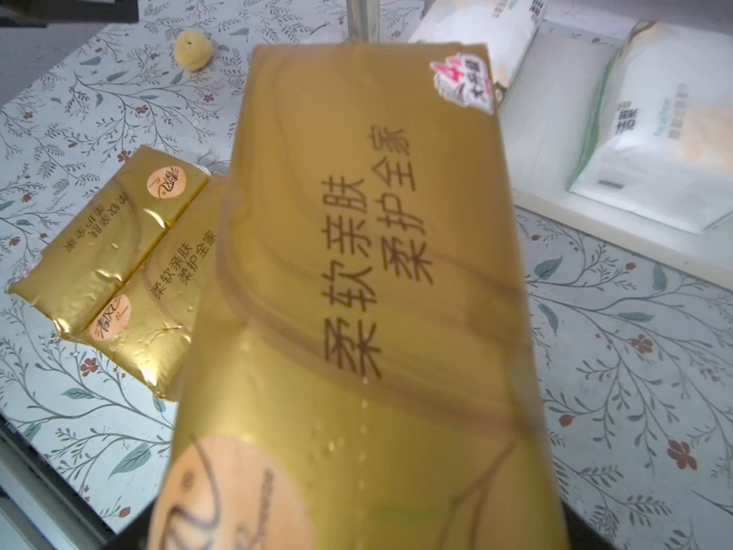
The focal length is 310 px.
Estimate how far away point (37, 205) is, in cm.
36.3
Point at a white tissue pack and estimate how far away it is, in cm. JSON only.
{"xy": [675, 153], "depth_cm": 18.9}
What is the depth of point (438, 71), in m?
0.100
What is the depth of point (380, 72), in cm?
10.2
